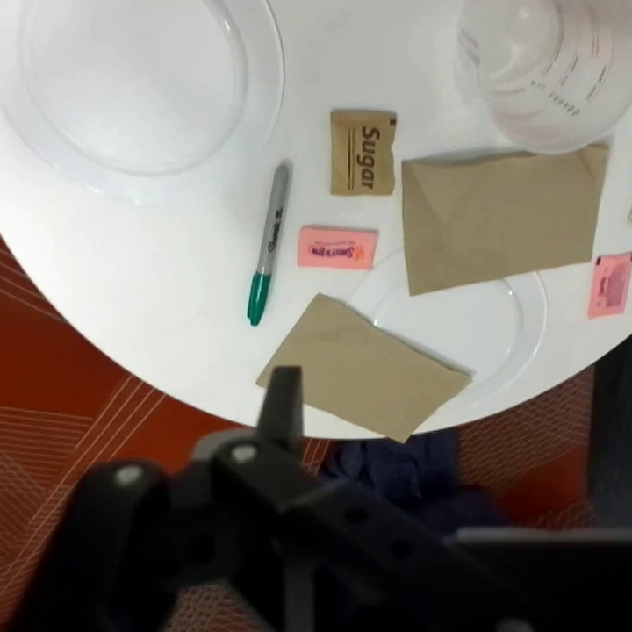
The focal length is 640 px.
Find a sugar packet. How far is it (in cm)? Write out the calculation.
Location: (362, 153)
Edge pixels: (362, 111), (362, 195)
Size in the image = 195 - 111 = 84 px
Real size ≈ 6.2 cm
Depth = focal length × real size / size in the image = 640 × 6.2 / 84 = 47.2 cm
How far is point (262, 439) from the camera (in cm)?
12.1
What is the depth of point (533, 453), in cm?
107.1
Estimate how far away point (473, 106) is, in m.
0.47
